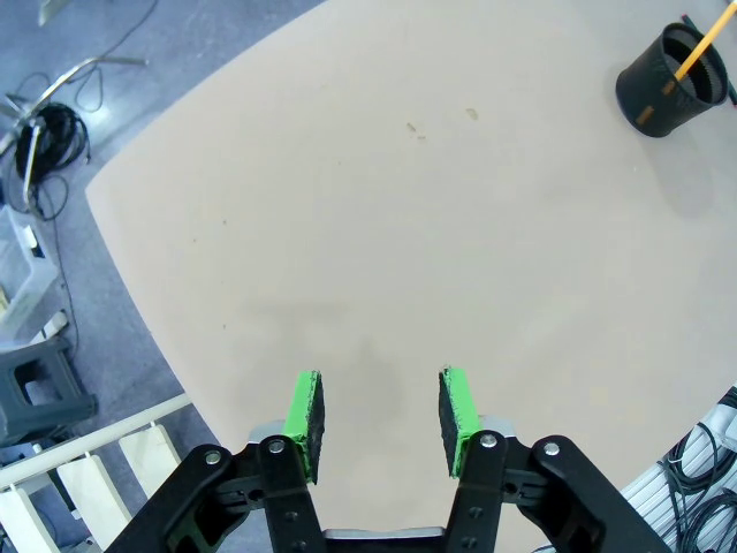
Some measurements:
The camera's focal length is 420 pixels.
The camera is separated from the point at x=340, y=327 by 0.361 meters.
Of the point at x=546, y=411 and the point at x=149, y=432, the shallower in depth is the point at x=546, y=411.
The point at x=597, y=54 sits 0.340 meters from the camera.
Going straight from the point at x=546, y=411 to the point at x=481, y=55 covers 0.341 meters.
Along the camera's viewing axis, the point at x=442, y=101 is 0.353 meters out.
